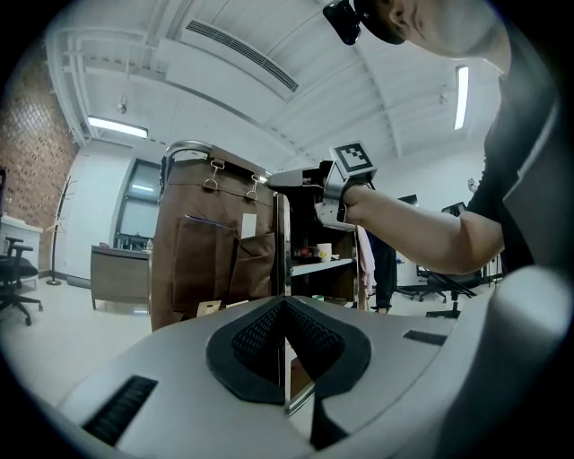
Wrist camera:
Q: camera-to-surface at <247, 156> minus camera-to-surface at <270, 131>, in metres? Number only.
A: 0.67
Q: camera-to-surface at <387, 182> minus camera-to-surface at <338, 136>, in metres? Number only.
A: 0.50
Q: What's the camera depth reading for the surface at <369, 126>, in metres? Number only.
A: 2.06
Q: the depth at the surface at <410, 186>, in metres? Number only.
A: 2.58
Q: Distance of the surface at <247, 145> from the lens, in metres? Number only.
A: 2.51
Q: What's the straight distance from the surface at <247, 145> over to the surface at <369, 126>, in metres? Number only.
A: 2.54
